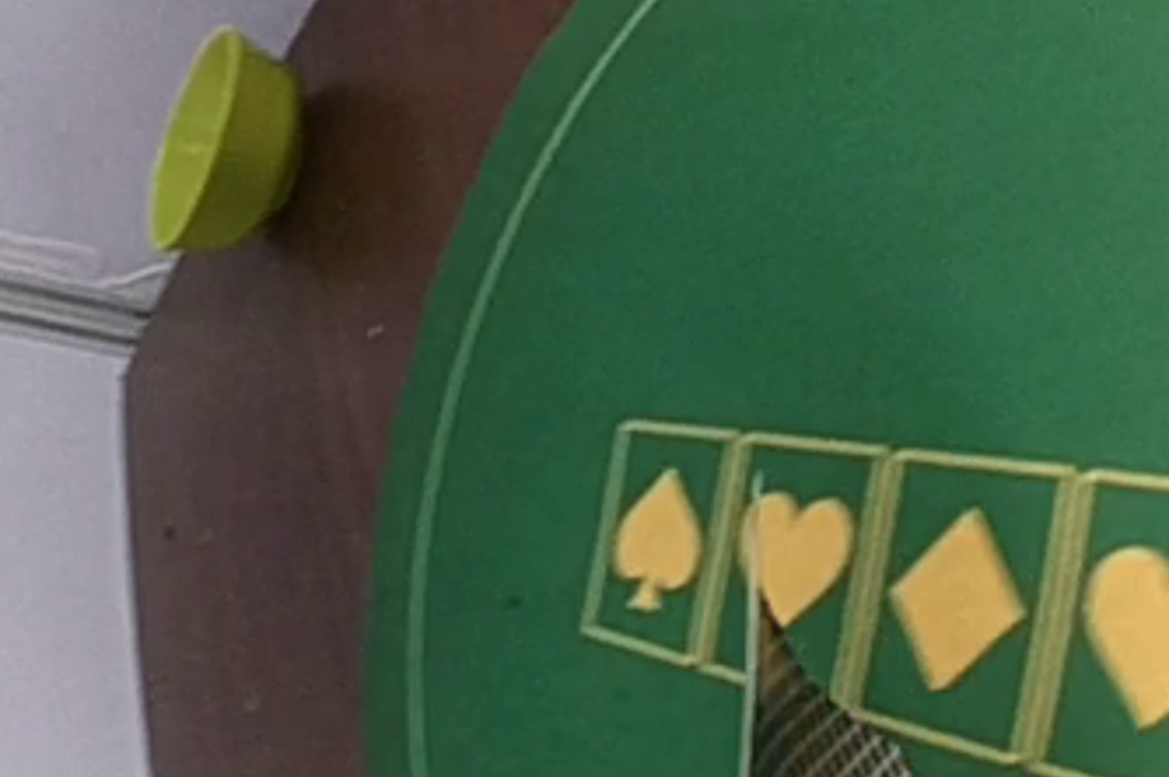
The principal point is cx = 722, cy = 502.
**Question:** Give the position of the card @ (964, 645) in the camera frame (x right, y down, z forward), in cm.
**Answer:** 4.6, 2.7, 22.2

